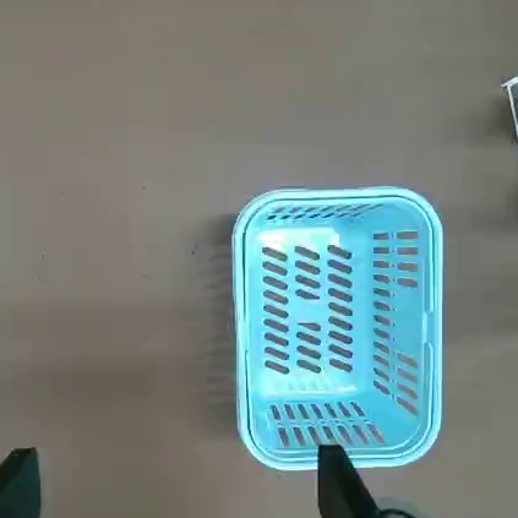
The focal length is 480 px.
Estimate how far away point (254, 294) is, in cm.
60.0
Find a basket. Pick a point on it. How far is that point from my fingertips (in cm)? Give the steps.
Where the fingertips would meet: at (182, 449), depth ≈ 15.6 cm
Basket: at (244, 330), depth ≈ 46.2 cm
Forward = object depth - fingertip depth = 46.2 - 15.6 = 30.6 cm
Right of the fingertips ≈ 4.3 cm
Down from the fingertips ≈ -1.0 cm
Straight-line distance = √(forward² + right² + down²) = √(30.6² + 4.3² + (-1.0)²) = 30.9 cm
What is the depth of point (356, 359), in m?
0.605
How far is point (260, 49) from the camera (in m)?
0.576
